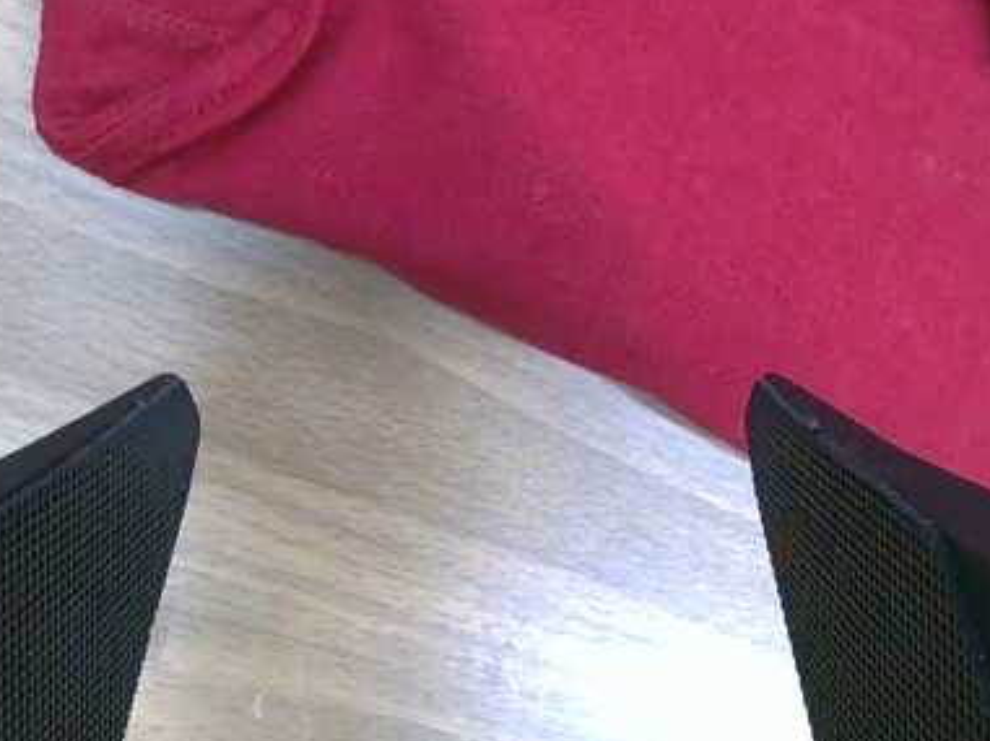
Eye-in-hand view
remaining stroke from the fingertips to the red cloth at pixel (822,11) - 94mm
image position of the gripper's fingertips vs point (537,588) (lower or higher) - Higher
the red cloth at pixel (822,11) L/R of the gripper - Right
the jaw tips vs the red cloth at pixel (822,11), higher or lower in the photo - Lower
